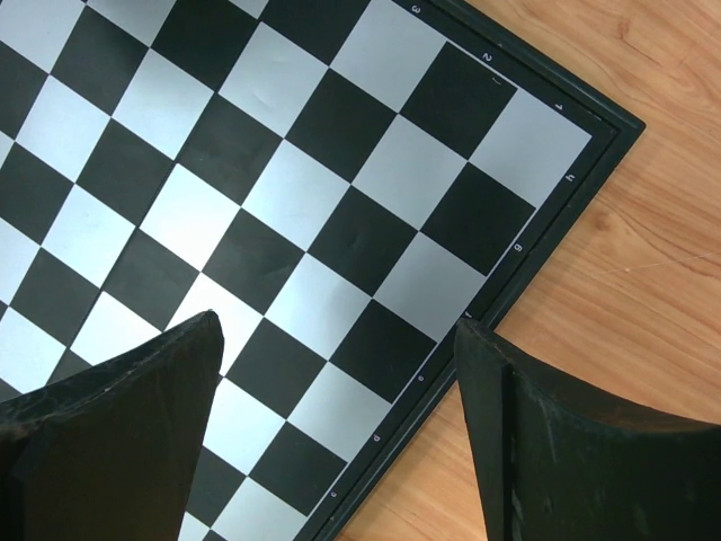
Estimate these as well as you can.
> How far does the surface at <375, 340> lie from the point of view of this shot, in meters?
approx. 0.216 m
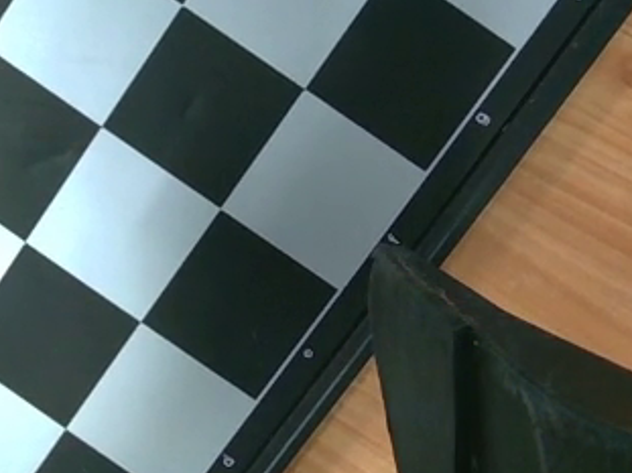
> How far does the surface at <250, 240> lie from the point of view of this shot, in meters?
approx. 0.215 m
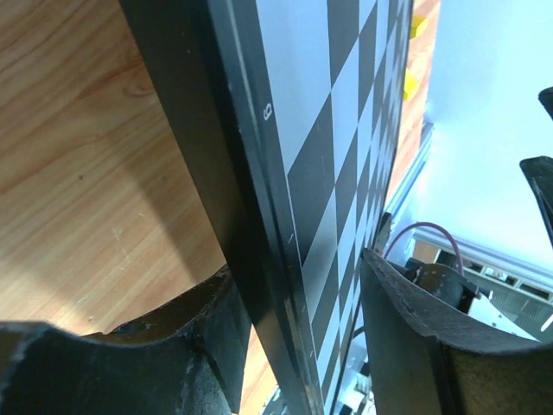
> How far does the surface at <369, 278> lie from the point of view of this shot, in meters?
approx. 0.119 m
